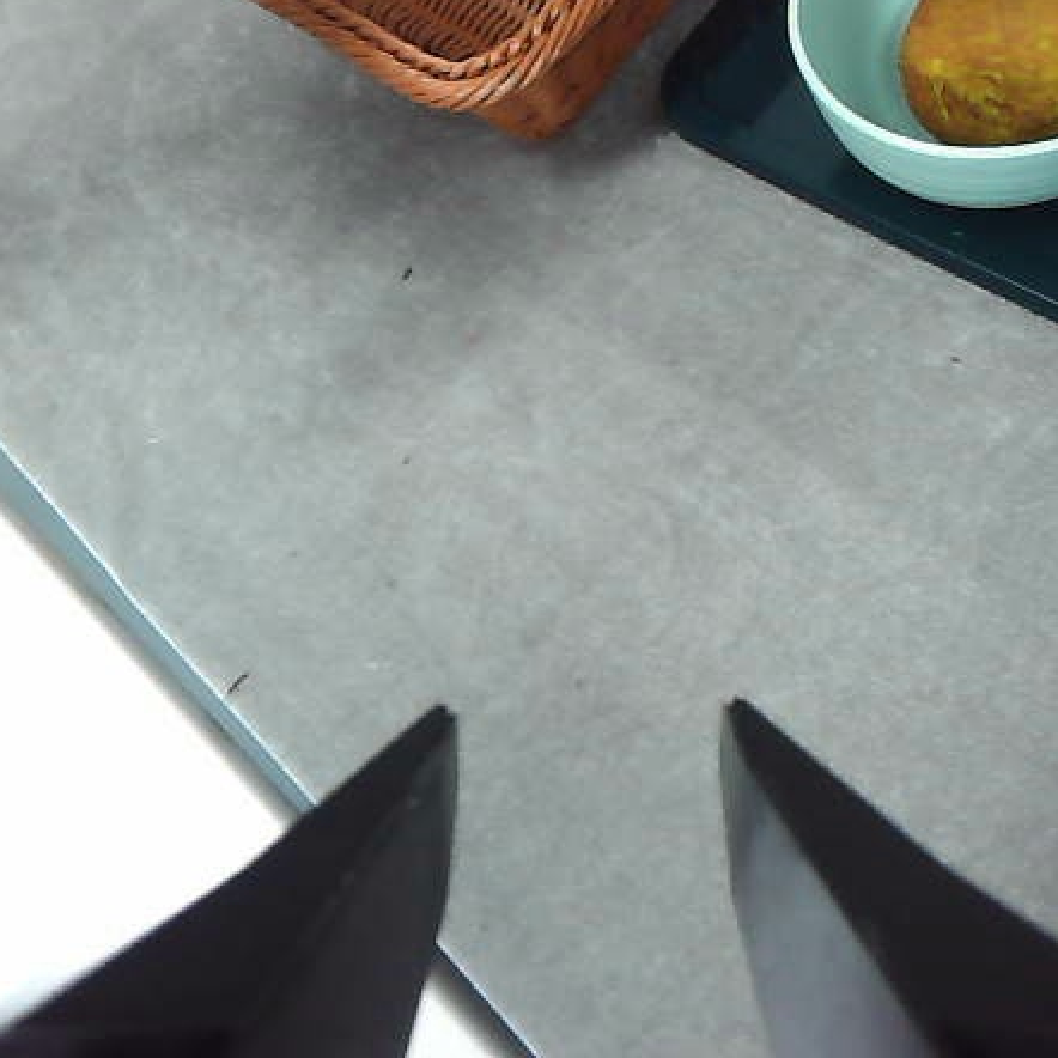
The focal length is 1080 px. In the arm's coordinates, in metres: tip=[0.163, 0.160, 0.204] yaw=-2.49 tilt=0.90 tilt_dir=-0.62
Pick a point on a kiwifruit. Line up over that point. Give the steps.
Kiwifruit: pixel (1025, 51)
Spot straight below the gripper: (826, 905)
Error right in the image ~ 0.082 m
Error up in the image ~ 0.215 m
Image right, in the arm's axes = (cos(yaw), sin(yaw)) = (cos(-2.49), sin(-2.49)) = (-0.795, -0.606)
Image up, in the arm's axes = (-sin(yaw), cos(yaw)) = (0.606, -0.795)
Move = error right * image right + error up * image up = 0.082 * (-0.795, -0.606) + 0.215 * (0.606, -0.795) = (0.065, -0.221) m
New position = tip + move = (0.163, 0.160) + (0.065, -0.221) = (0.228, -0.061) m
Length of the move = sqrt(0.065**2 + (-0.221)**2) = 0.230 m
Lined up already (within 0.02 m)? 0.230 >= 0.02, so no
